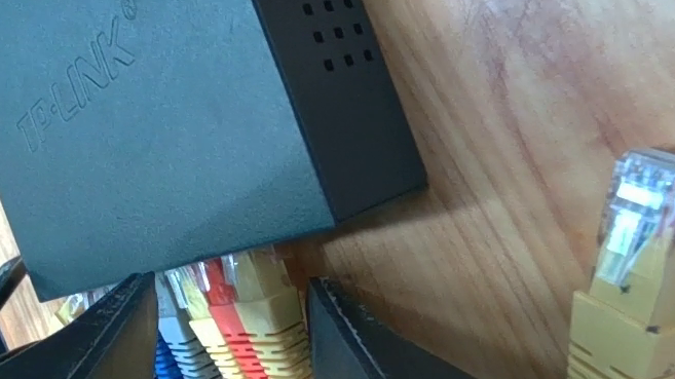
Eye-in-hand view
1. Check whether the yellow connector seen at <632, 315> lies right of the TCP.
Yes.
